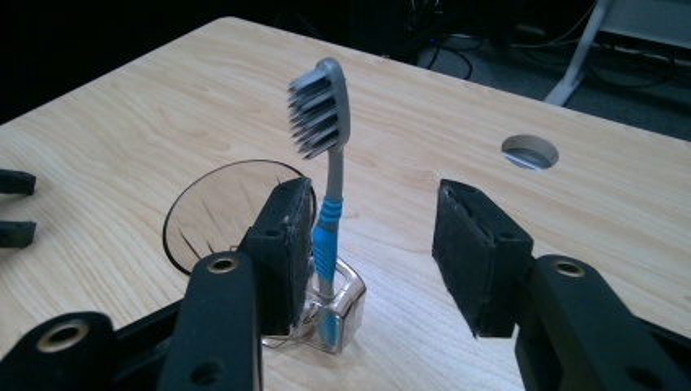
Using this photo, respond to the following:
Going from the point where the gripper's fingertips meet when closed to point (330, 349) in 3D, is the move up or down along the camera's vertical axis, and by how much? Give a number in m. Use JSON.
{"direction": "down", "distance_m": 0.082}

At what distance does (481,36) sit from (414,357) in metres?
1.972

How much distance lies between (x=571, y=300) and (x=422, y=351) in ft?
0.588

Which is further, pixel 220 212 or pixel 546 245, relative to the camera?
pixel 546 245

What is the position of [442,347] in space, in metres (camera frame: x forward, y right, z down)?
(0.221, 0.062, 0.095)

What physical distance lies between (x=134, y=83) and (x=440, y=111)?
15.99 inches

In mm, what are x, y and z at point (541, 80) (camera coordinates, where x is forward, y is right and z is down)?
(1527, 860, -504)

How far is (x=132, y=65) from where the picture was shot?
0.513 m

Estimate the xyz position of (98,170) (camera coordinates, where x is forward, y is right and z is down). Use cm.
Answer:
(36.4, -25.4, -2.7)

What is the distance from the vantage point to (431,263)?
0.261 m

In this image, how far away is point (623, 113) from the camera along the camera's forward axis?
54.68 inches

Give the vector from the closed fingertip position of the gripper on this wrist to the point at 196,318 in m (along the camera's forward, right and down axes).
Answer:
(-0.056, -0.033, 0.011)

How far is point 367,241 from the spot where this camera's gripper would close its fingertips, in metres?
0.168

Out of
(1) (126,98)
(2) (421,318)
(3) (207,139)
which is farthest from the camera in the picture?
(1) (126,98)

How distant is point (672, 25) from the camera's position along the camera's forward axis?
118.7cm

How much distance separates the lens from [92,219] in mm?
320

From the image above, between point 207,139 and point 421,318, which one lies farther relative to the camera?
point 207,139

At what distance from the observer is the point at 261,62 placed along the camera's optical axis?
48.6 cm

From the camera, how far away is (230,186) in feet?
0.669

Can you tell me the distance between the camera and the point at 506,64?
1636mm

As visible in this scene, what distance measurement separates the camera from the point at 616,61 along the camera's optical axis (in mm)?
1641

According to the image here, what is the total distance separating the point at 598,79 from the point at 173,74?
1772 mm

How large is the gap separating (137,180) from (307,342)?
0.244 meters

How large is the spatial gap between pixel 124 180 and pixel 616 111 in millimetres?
1703

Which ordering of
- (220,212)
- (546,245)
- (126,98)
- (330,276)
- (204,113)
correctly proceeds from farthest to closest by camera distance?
(126,98) → (204,113) → (546,245) → (220,212) → (330,276)

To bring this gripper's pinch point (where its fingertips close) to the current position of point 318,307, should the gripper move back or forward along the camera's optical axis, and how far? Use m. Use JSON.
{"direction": "forward", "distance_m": 0.054}

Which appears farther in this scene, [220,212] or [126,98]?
[126,98]
